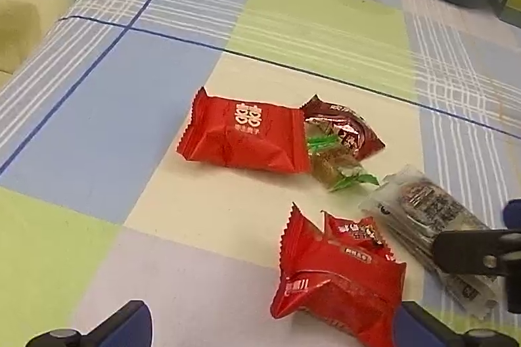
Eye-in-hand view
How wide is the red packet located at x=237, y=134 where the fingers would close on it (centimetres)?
Looks like 3.6 cm.
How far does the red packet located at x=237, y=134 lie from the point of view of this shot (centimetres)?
Close to 24.8 cm.
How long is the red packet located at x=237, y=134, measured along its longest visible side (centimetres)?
6.4 cm end to end.
